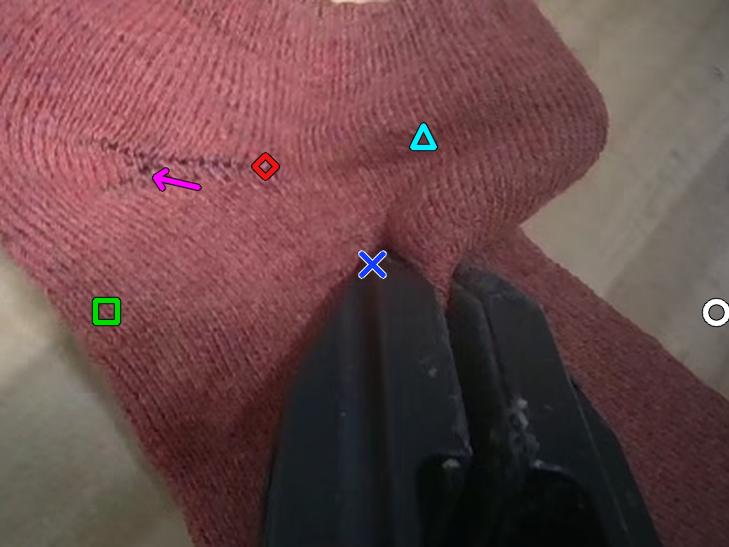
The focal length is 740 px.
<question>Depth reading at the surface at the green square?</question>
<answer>9.0cm.</answer>
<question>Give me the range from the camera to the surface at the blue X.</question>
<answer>9.1cm.</answer>
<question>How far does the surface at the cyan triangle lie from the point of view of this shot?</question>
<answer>10.7cm.</answer>
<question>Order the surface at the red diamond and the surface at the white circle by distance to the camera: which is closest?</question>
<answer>The surface at the red diamond.</answer>
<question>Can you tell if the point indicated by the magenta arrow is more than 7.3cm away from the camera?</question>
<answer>Yes.</answer>
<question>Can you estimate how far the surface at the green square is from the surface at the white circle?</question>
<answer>9.9cm.</answer>
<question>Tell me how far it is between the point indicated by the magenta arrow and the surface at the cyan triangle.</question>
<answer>3.9cm.</answer>
